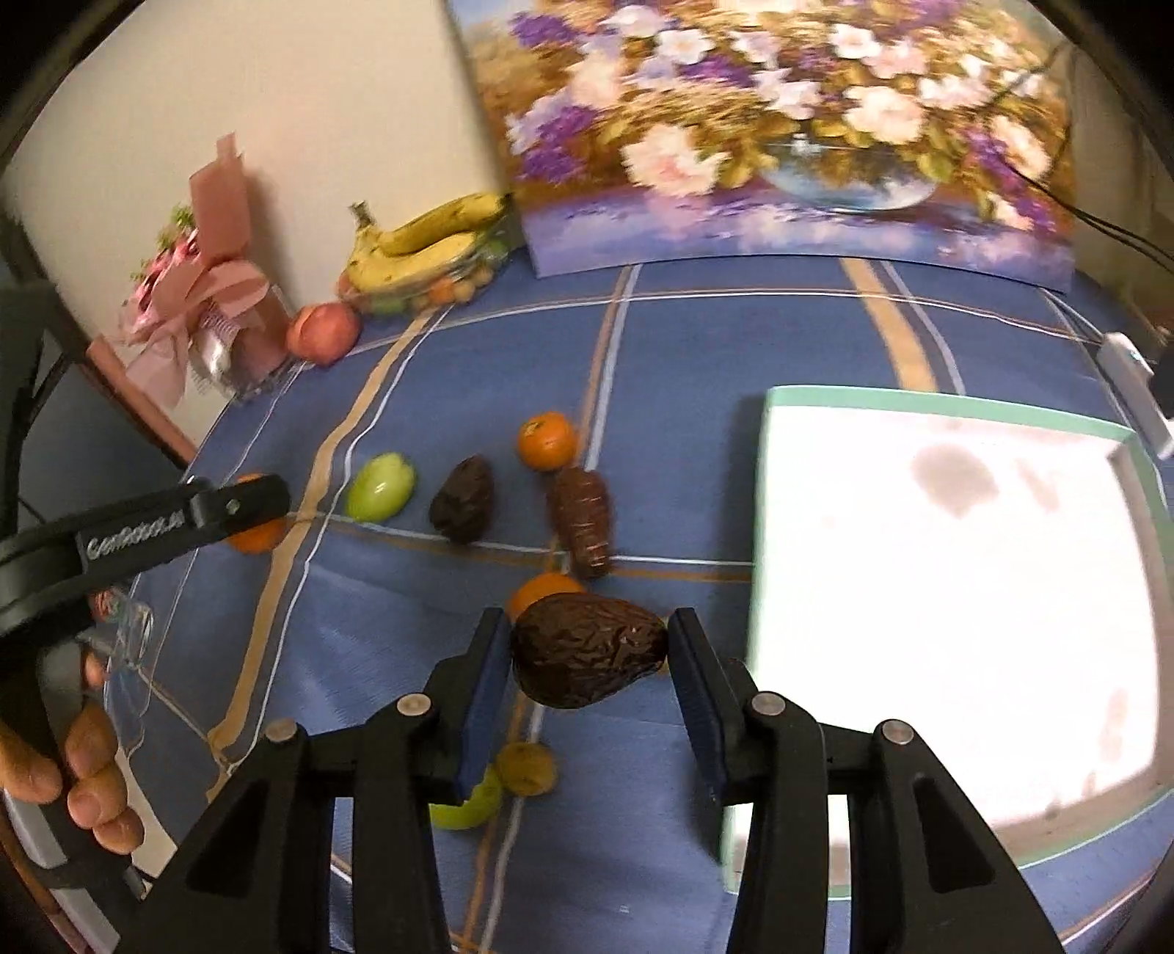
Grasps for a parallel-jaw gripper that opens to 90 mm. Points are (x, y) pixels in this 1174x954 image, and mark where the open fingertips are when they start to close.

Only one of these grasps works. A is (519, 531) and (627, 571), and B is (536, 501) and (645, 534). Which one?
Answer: B

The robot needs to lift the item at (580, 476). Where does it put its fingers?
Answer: [[537, 533], [632, 523]]

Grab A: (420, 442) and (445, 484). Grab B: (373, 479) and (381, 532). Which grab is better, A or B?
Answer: B

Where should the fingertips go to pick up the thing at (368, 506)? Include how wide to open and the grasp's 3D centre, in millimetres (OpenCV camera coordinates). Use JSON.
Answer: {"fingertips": [[343, 538], [431, 456]], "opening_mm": 84, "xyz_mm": [-134, -4, 283]}

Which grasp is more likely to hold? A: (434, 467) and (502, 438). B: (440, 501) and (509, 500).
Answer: B

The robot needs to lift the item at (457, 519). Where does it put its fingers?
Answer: [[444, 561], [495, 448]]

